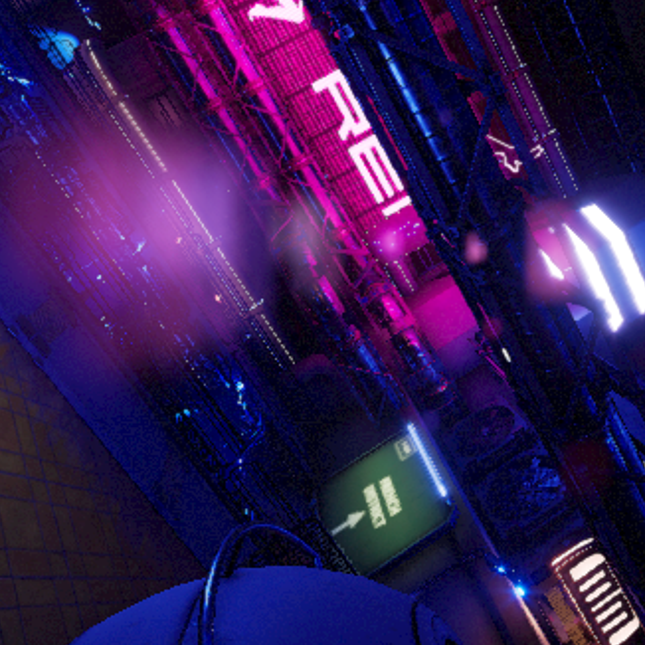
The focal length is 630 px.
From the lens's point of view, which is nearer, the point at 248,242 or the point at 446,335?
the point at 446,335

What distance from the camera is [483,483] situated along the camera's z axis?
2937cm

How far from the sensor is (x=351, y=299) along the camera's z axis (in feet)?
146

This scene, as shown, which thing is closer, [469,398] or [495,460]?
[495,460]

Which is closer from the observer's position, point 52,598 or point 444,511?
point 52,598

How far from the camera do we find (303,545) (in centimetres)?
1002

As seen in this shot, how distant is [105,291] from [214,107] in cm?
1385

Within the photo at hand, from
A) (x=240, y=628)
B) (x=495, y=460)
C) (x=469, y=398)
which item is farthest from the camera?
(x=469, y=398)

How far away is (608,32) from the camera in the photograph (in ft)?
144

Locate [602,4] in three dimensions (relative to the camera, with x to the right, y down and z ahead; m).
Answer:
(21.41, -24.45, 43.26)

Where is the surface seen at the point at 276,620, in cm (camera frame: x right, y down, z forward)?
(-38, 295, 700)

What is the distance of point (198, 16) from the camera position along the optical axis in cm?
3576

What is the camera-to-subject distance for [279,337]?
144 feet

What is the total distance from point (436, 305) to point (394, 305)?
619 centimetres

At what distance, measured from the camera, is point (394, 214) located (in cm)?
4108

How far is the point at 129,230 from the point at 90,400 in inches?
576

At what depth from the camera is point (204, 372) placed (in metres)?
33.4

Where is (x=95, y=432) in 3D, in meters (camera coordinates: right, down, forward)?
(-4.68, 2.23, 15.20)

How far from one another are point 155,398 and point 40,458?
20.6ft

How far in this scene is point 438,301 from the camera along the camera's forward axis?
1614 inches

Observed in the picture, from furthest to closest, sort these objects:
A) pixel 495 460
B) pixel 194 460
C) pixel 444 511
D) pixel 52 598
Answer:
pixel 495 460 → pixel 444 511 → pixel 194 460 → pixel 52 598

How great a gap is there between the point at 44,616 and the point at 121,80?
34.9 meters

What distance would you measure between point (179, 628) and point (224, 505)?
13279 mm
